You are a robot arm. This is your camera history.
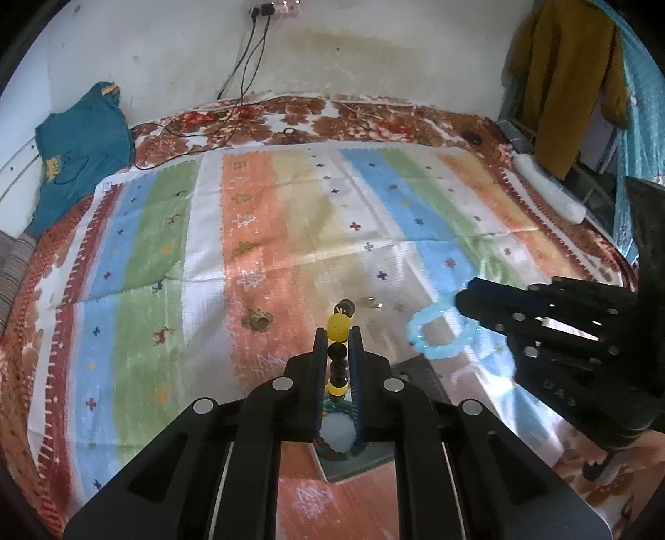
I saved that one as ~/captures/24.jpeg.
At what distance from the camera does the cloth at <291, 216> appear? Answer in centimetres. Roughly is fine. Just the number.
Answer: 45
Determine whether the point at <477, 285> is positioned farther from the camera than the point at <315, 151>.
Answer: no
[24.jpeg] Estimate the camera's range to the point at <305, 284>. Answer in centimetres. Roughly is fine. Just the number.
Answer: 36
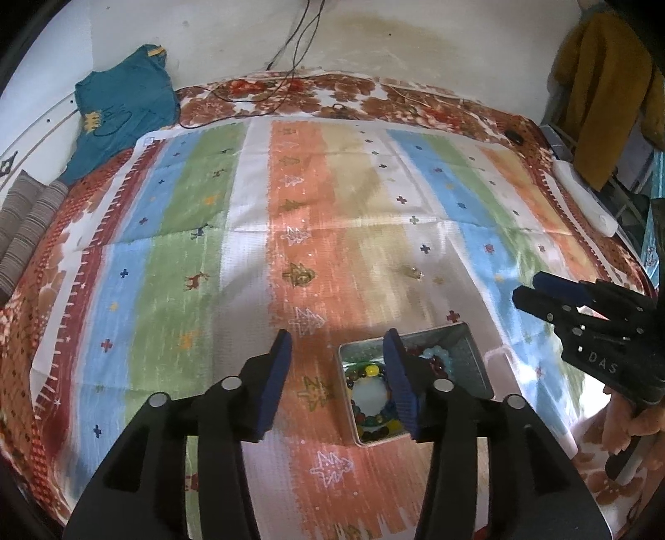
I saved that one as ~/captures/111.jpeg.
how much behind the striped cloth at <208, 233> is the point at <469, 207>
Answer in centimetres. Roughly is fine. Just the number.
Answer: 13
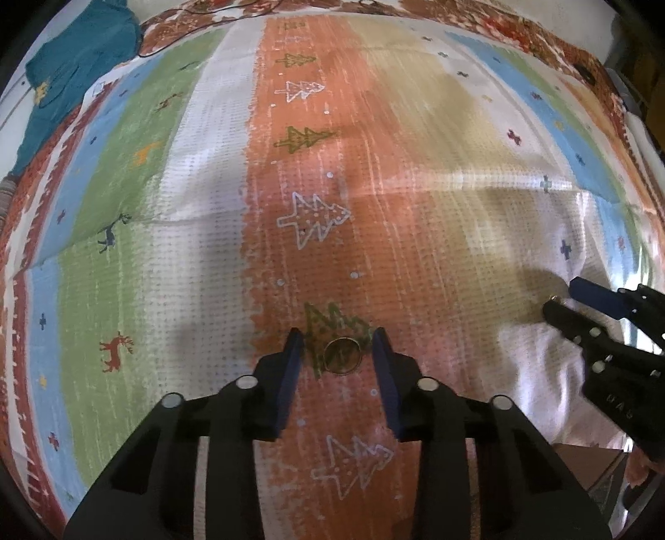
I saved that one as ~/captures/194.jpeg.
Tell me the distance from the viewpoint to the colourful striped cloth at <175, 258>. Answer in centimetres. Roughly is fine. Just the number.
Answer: 13
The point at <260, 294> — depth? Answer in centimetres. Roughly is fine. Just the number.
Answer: 13
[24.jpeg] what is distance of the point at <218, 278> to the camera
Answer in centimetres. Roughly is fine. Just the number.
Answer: 35
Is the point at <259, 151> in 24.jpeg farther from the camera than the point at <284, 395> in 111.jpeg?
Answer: yes
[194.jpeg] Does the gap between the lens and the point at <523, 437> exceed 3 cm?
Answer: yes
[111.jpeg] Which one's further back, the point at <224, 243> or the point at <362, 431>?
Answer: point at <224, 243>
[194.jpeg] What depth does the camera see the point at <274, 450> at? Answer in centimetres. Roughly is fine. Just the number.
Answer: 10
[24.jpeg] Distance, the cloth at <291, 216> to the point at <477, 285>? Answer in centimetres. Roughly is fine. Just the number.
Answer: 36
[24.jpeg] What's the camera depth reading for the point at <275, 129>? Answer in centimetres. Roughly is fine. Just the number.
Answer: 69
